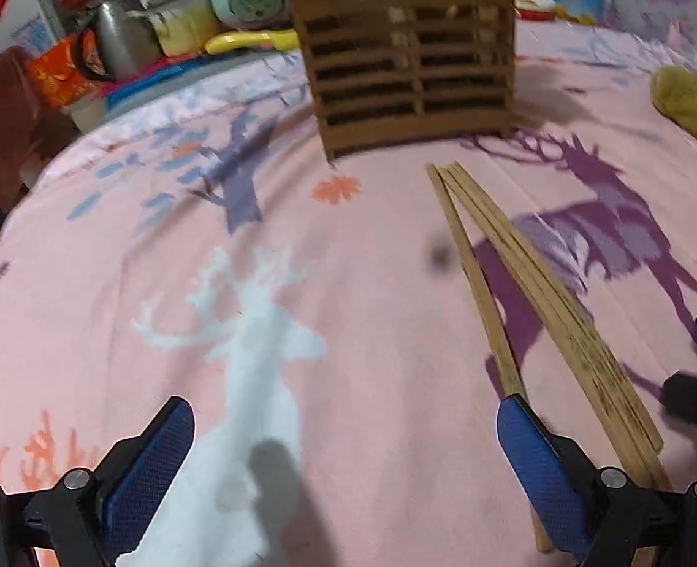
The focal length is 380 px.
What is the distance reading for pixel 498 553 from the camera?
0.302 feet

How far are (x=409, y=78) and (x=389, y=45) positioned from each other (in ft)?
0.09

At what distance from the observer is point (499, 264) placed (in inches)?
6.68

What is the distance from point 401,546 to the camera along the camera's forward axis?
10.0 centimetres

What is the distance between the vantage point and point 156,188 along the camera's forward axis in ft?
0.87

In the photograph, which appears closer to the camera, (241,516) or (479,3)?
(241,516)

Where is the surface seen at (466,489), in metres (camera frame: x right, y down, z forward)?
(0.040, 0.069, 0.109)

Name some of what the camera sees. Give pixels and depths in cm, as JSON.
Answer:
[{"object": "pink cloth", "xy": [376, 306], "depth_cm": 16.4}]

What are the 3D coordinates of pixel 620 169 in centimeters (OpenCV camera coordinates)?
(19.1, -8.2, 20.6)

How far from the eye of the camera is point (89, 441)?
5.28 inches

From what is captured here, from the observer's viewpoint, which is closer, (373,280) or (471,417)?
(471,417)

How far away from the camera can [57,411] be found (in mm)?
146

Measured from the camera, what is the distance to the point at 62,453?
0.13 metres

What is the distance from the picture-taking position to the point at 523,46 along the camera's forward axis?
1.262 ft

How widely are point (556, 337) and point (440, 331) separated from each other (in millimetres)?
51

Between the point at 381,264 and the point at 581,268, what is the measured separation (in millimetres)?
101

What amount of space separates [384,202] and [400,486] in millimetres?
151
